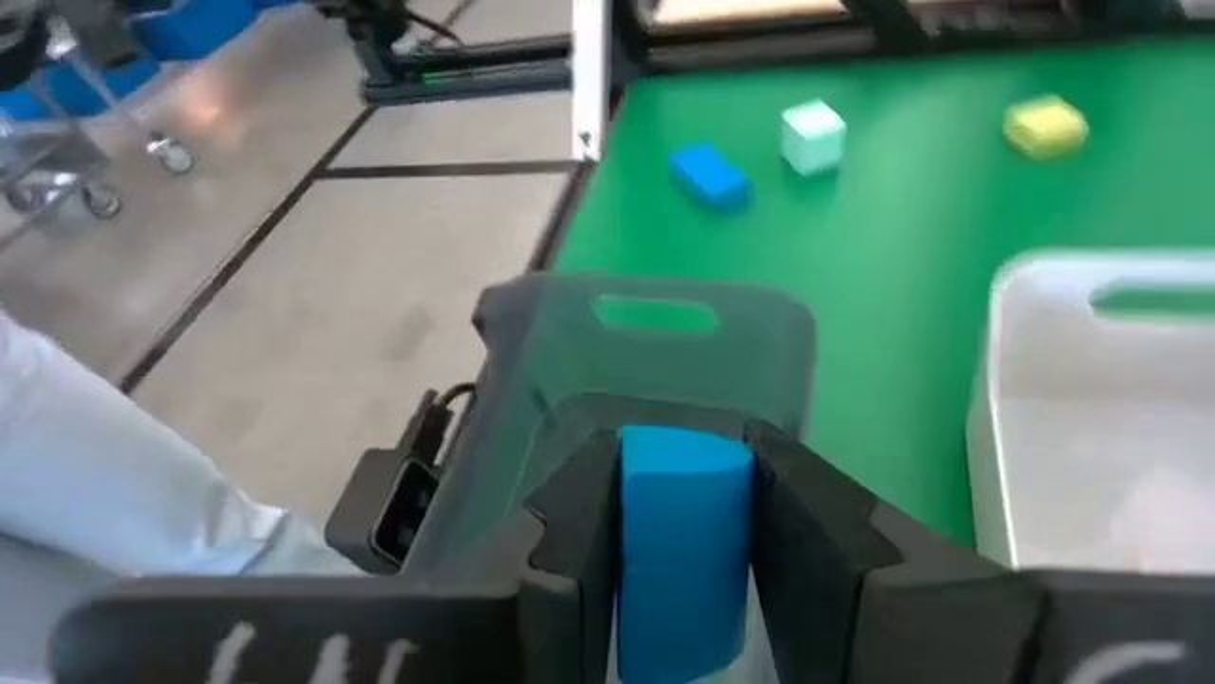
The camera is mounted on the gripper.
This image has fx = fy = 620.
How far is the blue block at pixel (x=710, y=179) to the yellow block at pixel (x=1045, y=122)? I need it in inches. 7.9 in
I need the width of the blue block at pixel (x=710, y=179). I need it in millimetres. 34 mm
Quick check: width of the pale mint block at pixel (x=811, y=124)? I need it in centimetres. 3.7 cm
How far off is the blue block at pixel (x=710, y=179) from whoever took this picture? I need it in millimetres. 395 mm
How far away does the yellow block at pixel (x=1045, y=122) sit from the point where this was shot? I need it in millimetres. 364 mm
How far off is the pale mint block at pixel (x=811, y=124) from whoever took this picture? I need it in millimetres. 386 mm
